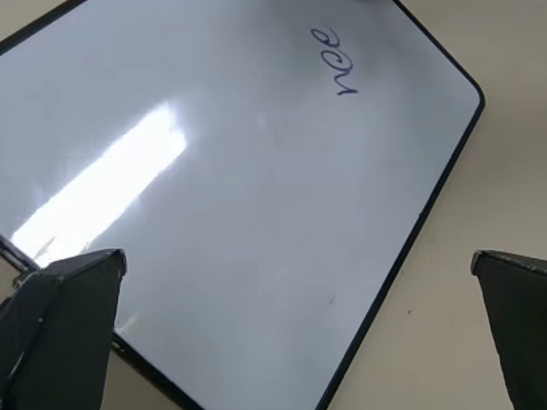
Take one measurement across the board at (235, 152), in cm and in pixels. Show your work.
Actual size ≈ 19.8 cm
Opposite edges: (61, 6), (390, 283)
Size in the image = √((390 − 61)² + (283 − 6)²) = 430 px
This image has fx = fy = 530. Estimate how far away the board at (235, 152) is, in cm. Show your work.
Depth = focal length × actual size / size in the image = 530 × 19.8 / 430 = 24.4 cm
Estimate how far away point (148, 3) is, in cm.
24.8
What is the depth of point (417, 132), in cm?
31.0
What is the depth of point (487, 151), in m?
0.332
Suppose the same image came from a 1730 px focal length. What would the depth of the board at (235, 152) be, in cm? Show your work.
Depth = focal length × actual size / size in the image = 1730 × 19.8 / 430 = 79.7 cm
